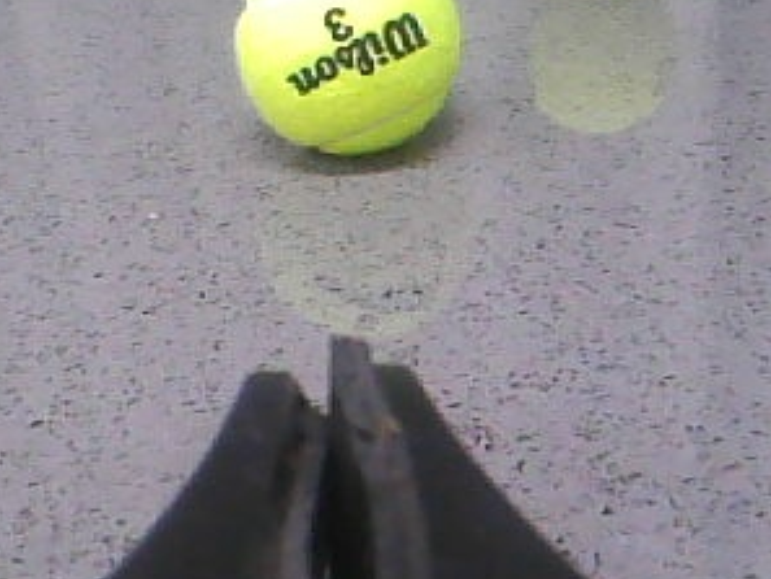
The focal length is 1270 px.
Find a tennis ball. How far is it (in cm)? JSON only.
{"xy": [346, 40], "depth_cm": 36.1}
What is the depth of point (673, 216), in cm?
33.6
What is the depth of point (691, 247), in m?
0.321
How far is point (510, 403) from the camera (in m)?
0.267
